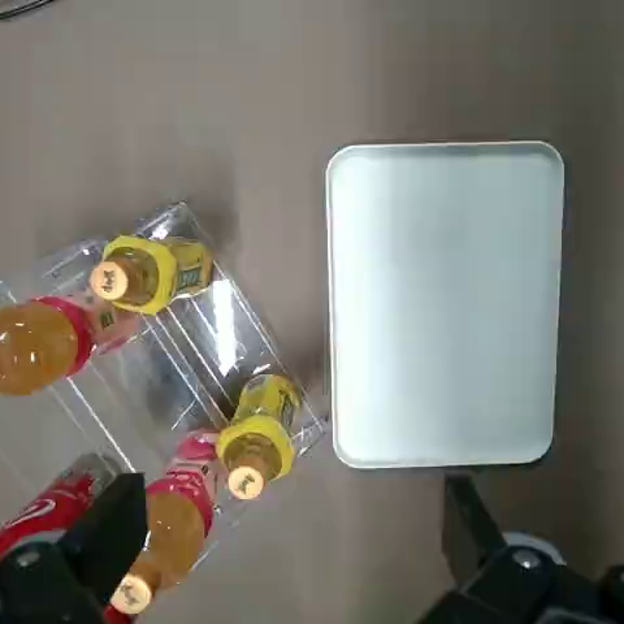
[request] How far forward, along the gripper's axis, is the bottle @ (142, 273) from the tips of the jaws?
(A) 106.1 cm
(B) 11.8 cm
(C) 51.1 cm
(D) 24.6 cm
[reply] D
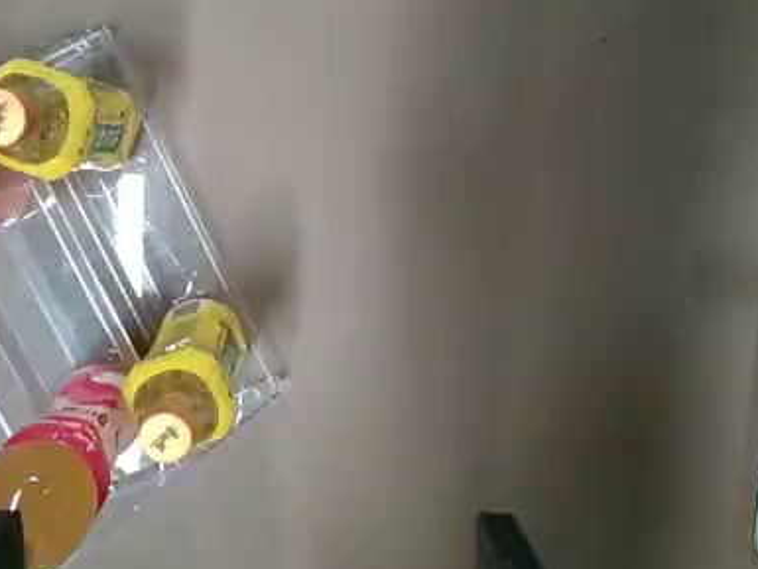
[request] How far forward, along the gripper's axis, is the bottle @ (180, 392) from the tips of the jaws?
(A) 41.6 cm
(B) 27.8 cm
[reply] B
